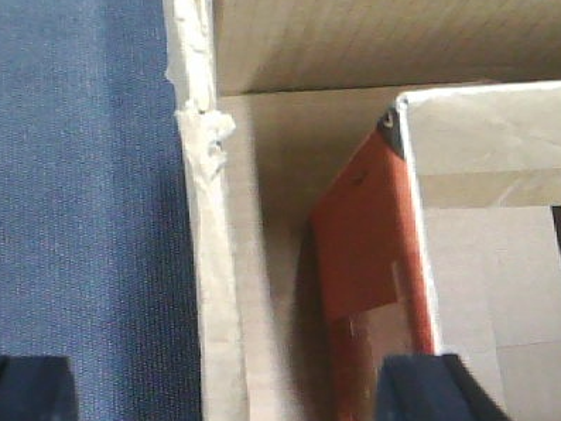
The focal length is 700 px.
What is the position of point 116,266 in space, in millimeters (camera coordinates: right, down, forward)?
(-76, 26, 318)

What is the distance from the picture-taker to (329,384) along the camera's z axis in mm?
313

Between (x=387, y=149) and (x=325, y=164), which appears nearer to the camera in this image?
(x=387, y=149)

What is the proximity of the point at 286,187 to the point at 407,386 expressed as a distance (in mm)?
236

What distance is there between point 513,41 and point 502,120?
10.9 cm

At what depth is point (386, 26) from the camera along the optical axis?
28.5 centimetres

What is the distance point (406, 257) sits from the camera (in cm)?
18.5

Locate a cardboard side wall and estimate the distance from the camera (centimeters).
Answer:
(208,246), 13.2 centimeters

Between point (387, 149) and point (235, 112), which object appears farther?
point (235, 112)

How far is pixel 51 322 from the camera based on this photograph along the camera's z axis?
1.033 feet

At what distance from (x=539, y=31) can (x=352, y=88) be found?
90 millimetres

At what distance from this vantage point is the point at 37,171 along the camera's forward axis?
13.14 inches

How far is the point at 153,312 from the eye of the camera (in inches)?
12.38

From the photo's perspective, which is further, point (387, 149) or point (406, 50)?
point (406, 50)

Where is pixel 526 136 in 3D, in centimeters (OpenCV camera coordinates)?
(8.0, -2.4, 23.7)

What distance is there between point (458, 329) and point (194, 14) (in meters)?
0.22

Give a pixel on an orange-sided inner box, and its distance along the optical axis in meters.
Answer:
[372, 259], 0.218 meters

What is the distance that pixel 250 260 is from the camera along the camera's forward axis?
306mm

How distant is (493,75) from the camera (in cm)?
34.8
